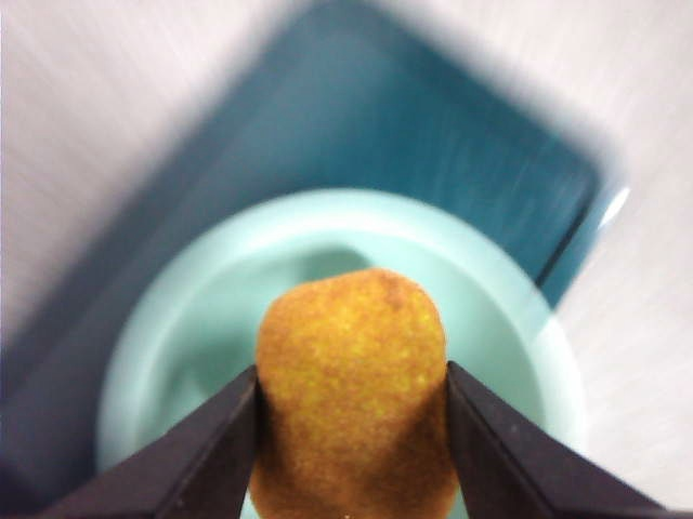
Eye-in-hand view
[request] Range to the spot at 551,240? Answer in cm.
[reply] 20.7 centimetres
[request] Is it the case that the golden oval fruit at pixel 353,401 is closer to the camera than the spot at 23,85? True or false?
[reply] True
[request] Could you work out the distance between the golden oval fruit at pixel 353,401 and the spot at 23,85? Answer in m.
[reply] 0.195 metres
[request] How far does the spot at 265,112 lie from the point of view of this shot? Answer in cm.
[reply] 20.8 centimetres
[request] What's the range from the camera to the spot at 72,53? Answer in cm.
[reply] 20.4 centimetres
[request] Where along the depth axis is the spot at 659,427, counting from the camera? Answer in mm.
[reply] 199 millimetres
